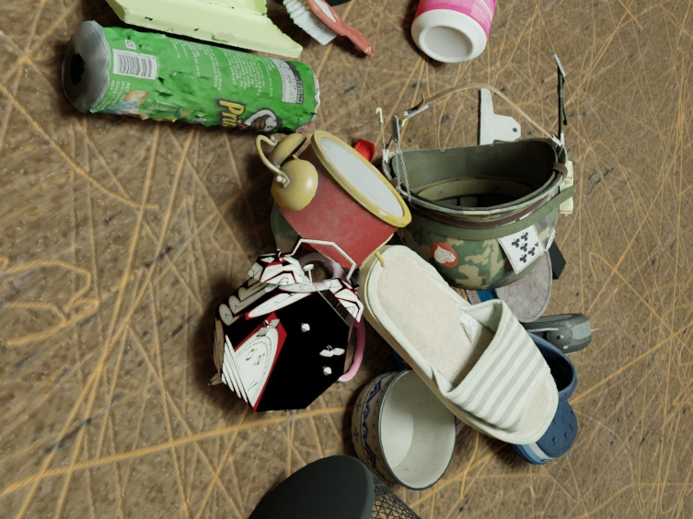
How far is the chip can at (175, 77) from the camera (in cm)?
72.1
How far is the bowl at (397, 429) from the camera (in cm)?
83.4
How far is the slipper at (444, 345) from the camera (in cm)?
82.9
